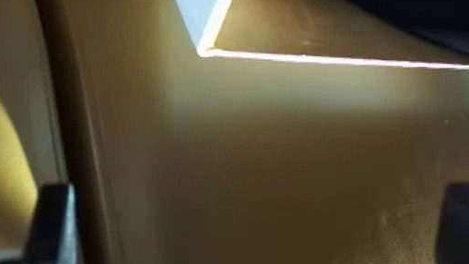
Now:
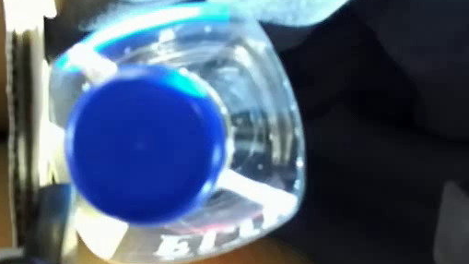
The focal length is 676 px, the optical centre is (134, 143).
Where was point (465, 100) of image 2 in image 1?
out of view
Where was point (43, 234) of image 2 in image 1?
on the gripper
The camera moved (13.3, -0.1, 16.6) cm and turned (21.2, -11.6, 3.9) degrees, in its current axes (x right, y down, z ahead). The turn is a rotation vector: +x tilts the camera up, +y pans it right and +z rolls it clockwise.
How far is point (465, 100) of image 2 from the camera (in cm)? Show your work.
Same point in image 1: out of view, so can't triangulate
Depth by eye ≈ 22.5 cm
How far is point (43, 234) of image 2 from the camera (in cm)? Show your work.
Same point in image 1: it moves with the camera, so can't triangulate
Depth by eye ≈ 13.2 cm
